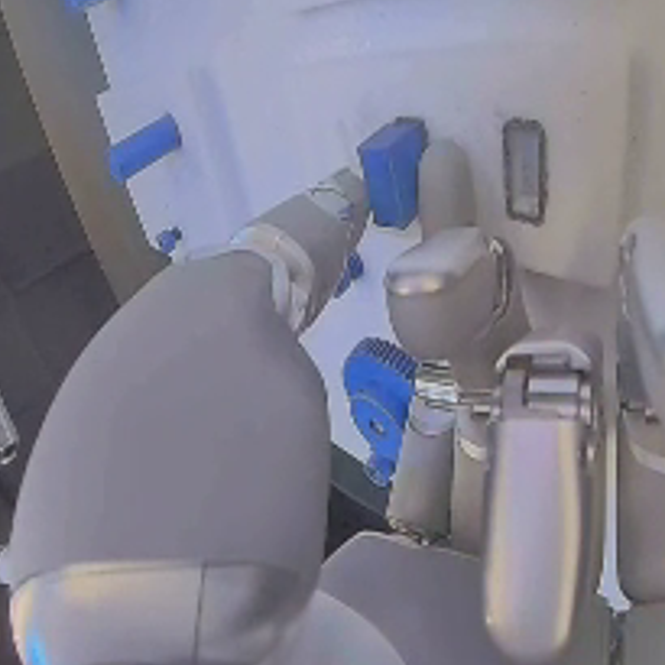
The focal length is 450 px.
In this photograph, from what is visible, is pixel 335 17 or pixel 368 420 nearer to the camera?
pixel 335 17

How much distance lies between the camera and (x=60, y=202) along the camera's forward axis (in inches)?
40.06

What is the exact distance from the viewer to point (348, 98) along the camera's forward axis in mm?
134

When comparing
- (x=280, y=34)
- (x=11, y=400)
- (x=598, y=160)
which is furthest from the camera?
(x=11, y=400)

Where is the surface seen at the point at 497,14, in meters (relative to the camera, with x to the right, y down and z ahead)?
(0.041, -0.064, 0.093)

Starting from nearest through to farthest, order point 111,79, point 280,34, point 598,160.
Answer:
point 598,160
point 280,34
point 111,79

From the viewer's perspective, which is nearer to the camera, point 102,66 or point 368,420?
point 368,420

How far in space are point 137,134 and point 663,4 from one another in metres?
0.217

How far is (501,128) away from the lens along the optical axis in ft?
0.336

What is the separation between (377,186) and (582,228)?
5.6 centimetres

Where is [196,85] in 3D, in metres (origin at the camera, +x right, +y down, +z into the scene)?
(-0.066, -0.092, 0.191)

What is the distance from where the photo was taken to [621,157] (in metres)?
0.084

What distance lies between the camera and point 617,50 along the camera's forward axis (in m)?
0.076

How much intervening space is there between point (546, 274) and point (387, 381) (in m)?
0.088

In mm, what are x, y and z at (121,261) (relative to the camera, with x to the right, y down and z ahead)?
(-273, -70, 533)

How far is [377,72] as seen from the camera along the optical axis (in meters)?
0.121

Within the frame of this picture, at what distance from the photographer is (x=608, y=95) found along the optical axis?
3.12 inches

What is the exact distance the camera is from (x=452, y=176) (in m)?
0.111

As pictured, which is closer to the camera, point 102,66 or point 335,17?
point 335,17

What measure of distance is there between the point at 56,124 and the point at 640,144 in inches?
23.99

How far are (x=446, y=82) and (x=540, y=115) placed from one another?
0.089 feet

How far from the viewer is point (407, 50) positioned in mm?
112
